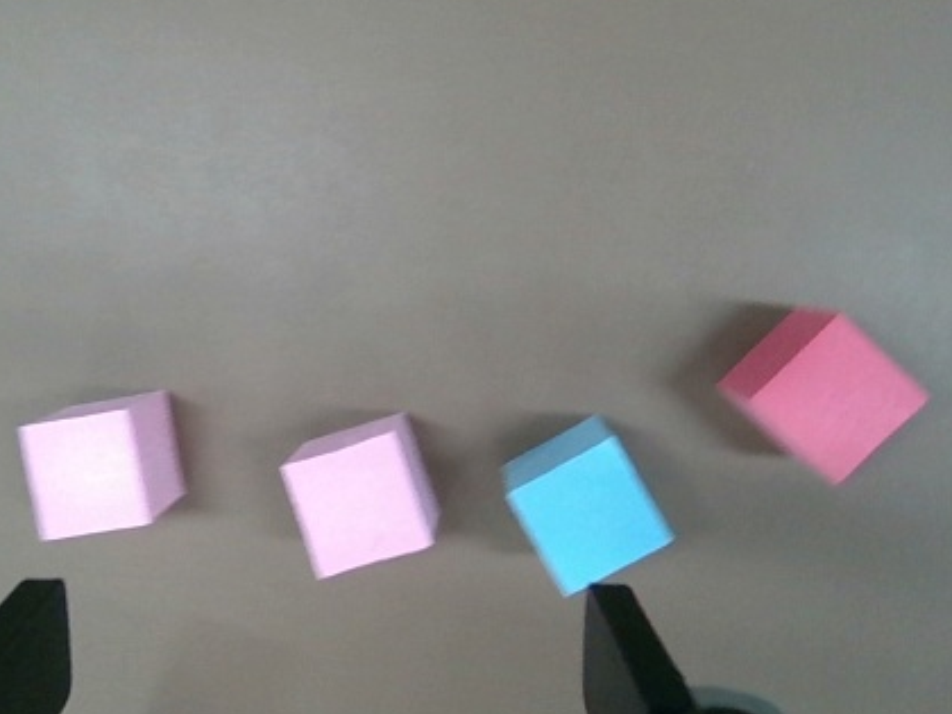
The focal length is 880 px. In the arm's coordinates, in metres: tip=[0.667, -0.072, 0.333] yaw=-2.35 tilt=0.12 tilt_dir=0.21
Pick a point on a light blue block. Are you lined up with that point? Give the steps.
Light blue block: at (588, 506)
Going straight down, the gripper lands at: (424, 398)
Gap right in the image ≈ 0.082 m
Gap up in the image ≈ -0.046 m
Image right, in the arm's axes = (cos(yaw), sin(yaw)) = (cos(-2.35), sin(-2.35)) = (-0.703, -0.711)
Image up, in the arm's axes = (-sin(yaw), cos(yaw)) = (0.711, -0.703)
Move = gap right * image right + gap up * image up = 0.082 * (-0.703, -0.711) + (-0.046) * (0.711, -0.703) = (-0.090, -0.026) m
Goal = tip + move = (0.667, -0.072) + (-0.090, -0.026) = (0.577, -0.098) m
Distance to move = sqrt((-0.090)^2 + (-0.026)^2) = 0.094 m
Lined up (within 0.02 m)? 0.094 >= 0.02, so no
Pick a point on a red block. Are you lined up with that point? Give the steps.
Red block: at (826, 393)
Going straight down, the gripper lands at: (424, 398)
Gap right in the image ≈ 0.196 m
Gap up in the image ≈ 0.009 m
Image right, in the arm's axes = (cos(yaw), sin(yaw)) = (cos(-2.35), sin(-2.35)) = (-0.703, -0.711)
Image up, in the arm's axes = (-sin(yaw), cos(yaw)) = (0.711, -0.703)
Move = gap right * image right + gap up * image up = 0.196 * (-0.703, -0.711) + 0.009 * (0.711, -0.703) = (-0.131, -0.146) m
Goal = tip + move = (0.667, -0.072) + (-0.131, -0.146) = (0.536, -0.218) m
Distance to move = sqrt((-0.131)^2 + (-0.146)^2) = 0.196 m
Lined up (within 0.02 m)? 0.196 >= 0.02, so no
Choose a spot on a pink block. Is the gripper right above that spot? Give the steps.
Pink block: at (103, 463)
Going straight down, the gripper lands at: (424, 398)
Gap right in the image ≈ -0.166 m
Gap up in the image ≈ -0.027 m
Image right, in the arm's axes = (cos(yaw), sin(yaw)) = (cos(-2.35), sin(-2.35)) = (-0.703, -0.711)
Image up, in the arm's axes = (-sin(yaw), cos(yaw)) = (0.711, -0.703)
Move = gap right * image right + gap up * image up = -0.166 * (-0.703, -0.711) + (-0.027) * (0.711, -0.703) = (0.098, 0.137) m
Goal = tip + move = (0.667, -0.072) + (0.098, 0.137) = (0.765, 0.065) m
Distance to move = sqrt(0.098^2 + 0.137^2) = 0.168 m
Lined up (within 0.02 m)? 0.168 >= 0.02, so no
